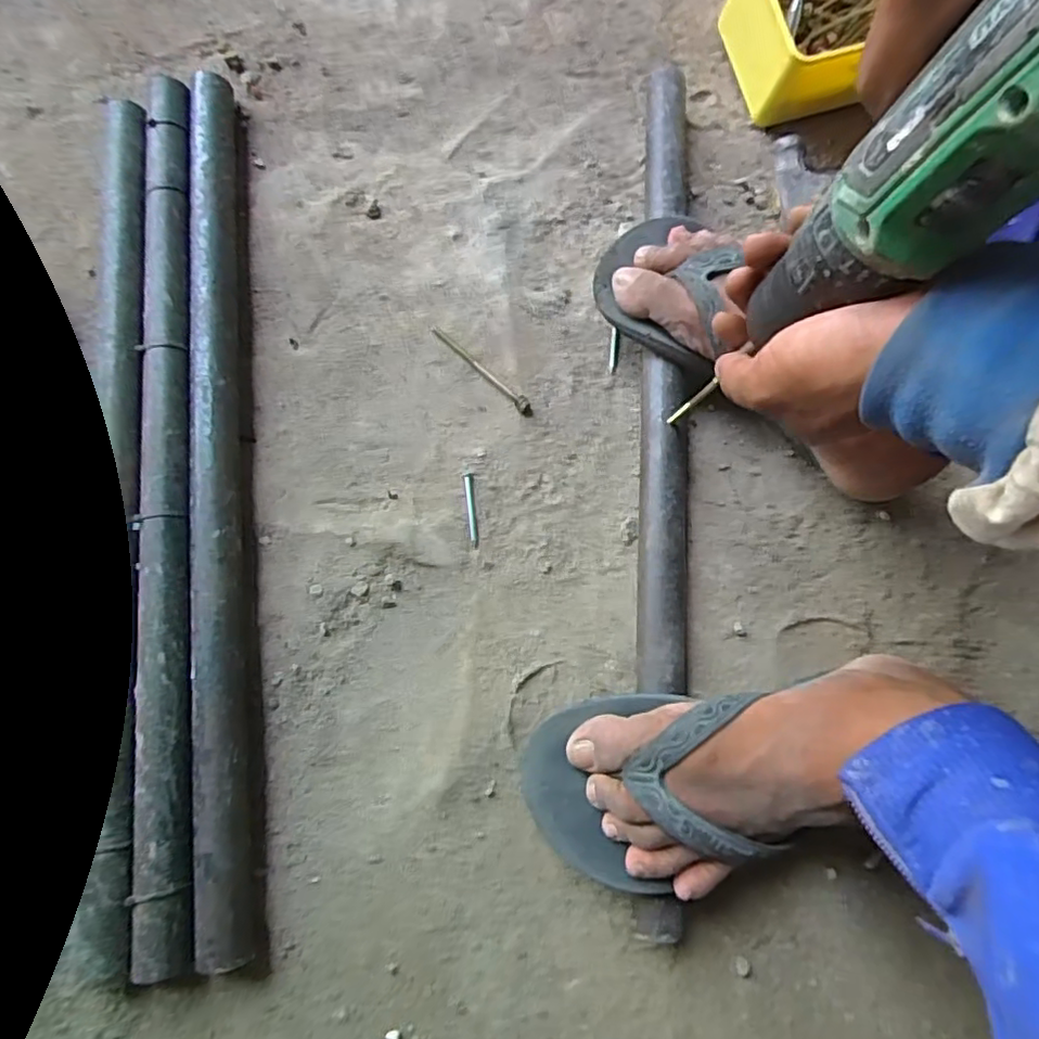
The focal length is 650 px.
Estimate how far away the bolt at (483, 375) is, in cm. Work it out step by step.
Endpoints: (436, 327), (532, 414)
Physical size ≈ 9.2 cm
Size in the image = √((532 - 436)² + (414 - 327)²) = 130 px
Depth = focal length × physical size / size in the image = 650 × 9.2 / 130 = 46.0 cm
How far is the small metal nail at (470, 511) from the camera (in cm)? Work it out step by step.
Endpoints: (467, 472), (474, 549)
Physical size ≈ 5.3 cm
Size in the image = √((474 - 467)² + (549 - 472)²) = 77 px
Depth = focal length × physical size / size in the image = 650 × 5.3 / 77 = 44.7 cm
